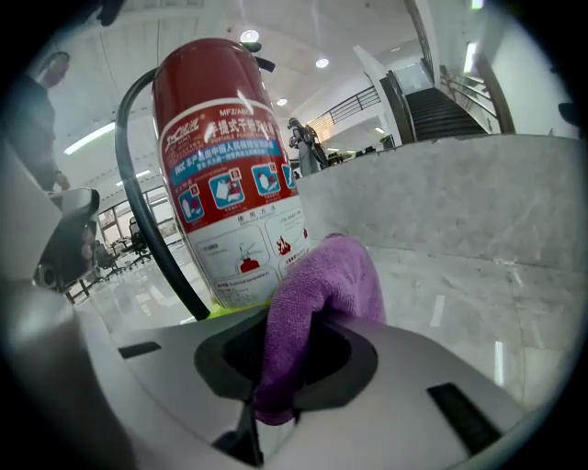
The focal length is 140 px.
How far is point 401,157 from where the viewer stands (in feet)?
0.89

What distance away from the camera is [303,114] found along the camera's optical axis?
5.72m

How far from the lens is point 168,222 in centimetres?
457.9

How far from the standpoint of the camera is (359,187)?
38.6 centimetres

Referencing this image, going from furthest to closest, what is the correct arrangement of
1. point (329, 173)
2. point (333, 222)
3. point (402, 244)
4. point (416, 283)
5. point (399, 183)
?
point (333, 222) → point (329, 173) → point (402, 244) → point (399, 183) → point (416, 283)

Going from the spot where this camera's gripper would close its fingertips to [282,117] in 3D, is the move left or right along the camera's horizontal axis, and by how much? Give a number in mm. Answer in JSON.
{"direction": "left", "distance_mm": 521}

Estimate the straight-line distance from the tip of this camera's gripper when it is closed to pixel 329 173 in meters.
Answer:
0.45

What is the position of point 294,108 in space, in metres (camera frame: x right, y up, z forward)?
(0.121, 6.604, 5.660)

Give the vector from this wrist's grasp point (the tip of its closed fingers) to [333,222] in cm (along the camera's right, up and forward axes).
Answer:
(16.3, 10.6, 40.9)

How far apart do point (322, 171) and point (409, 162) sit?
10.73 inches

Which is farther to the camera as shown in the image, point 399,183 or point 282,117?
point 282,117

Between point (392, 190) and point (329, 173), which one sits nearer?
point (392, 190)

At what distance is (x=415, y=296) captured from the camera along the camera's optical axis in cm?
20.5

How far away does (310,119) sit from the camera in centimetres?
563.7

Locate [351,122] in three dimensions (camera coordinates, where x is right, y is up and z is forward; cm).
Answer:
(237.3, 457.3, 438.1)

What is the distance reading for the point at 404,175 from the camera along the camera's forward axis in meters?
0.28

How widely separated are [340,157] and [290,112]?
5.28 meters

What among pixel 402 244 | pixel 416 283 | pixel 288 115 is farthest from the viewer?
pixel 288 115

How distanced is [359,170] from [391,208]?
14.6 centimetres

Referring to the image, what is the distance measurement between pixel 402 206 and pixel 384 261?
16.1cm

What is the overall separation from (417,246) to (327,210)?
325 millimetres

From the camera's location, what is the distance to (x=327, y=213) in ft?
1.71

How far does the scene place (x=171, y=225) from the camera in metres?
4.66

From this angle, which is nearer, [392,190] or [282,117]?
[392,190]

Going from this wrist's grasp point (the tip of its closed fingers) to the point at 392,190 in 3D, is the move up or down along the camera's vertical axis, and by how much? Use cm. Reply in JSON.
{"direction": "up", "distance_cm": 17.9}

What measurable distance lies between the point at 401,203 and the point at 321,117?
24.167 feet

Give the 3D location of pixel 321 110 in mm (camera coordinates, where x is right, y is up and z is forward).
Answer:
(1339, 5833, 5041)
